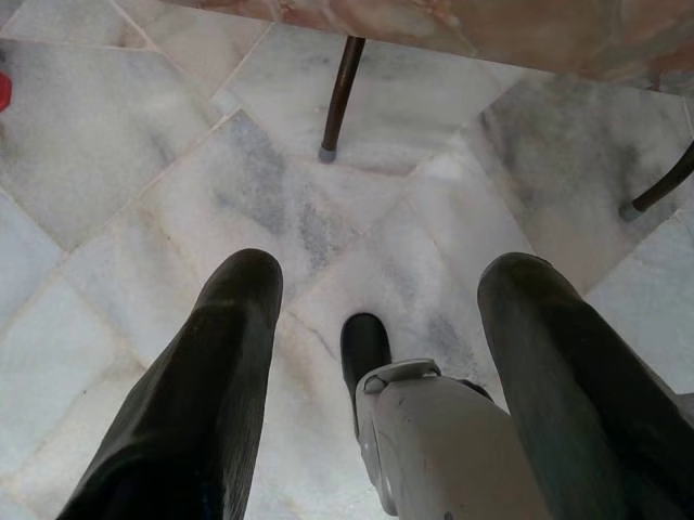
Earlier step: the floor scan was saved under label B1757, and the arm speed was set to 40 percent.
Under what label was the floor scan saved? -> The floor scan was saved under label B1757.
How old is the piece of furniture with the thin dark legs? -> The photo doesn't show how old it is, so I can't tell.
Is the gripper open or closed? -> The gripper is open, with a wide gap between its two dark fingers.
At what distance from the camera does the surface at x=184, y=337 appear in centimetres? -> Approximately 6.8 cm.
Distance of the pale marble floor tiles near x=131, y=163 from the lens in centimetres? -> Approximately 64.4 cm.
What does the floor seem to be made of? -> The floor seems to be made of marble or a similar stone.
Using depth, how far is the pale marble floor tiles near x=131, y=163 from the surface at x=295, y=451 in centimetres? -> Approximately 47.8 cm.
